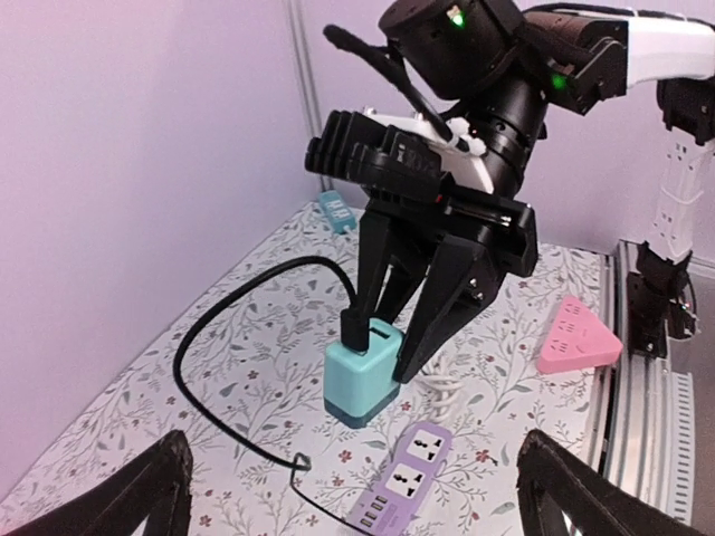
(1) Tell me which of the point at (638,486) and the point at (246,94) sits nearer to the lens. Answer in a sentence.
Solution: The point at (638,486) is nearer.
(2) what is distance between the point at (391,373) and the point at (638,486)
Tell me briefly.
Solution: About 0.409 m apart.
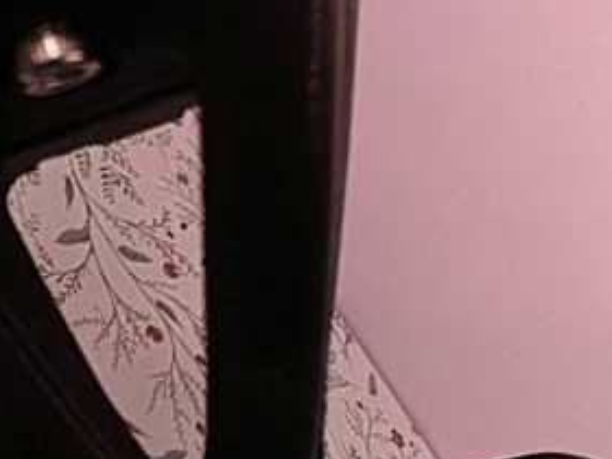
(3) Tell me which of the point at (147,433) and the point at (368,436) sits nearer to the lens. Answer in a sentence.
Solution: The point at (147,433) is nearer.
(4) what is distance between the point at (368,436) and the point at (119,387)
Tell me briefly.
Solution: About 0.243 m apart.
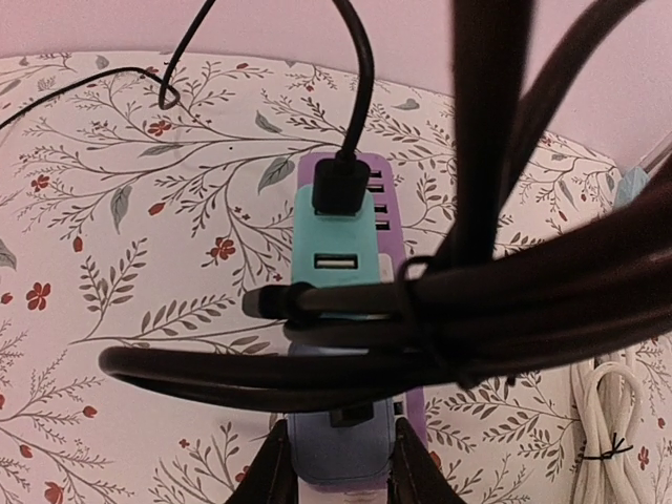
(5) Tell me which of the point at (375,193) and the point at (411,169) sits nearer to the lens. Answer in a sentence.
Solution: The point at (375,193) is nearer.
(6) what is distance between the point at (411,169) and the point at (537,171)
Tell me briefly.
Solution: About 0.130 m apart.
